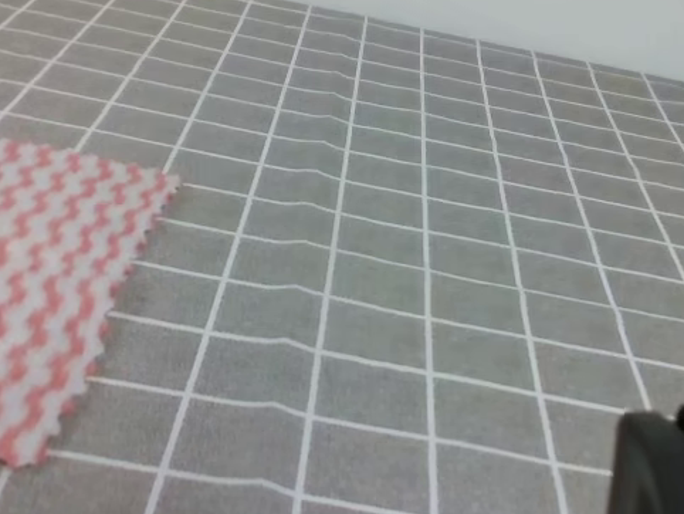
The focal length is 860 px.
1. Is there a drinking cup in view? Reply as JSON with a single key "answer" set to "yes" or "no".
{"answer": "no"}
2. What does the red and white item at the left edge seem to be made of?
fabric
3. camera to the tablecloth at pixel (x=366, y=215) distance pls
I need it in centimetres. Leave out the unit.
45.3
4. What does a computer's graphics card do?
It processes and renders the images shown on the screen.
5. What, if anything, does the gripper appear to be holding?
nothing visible
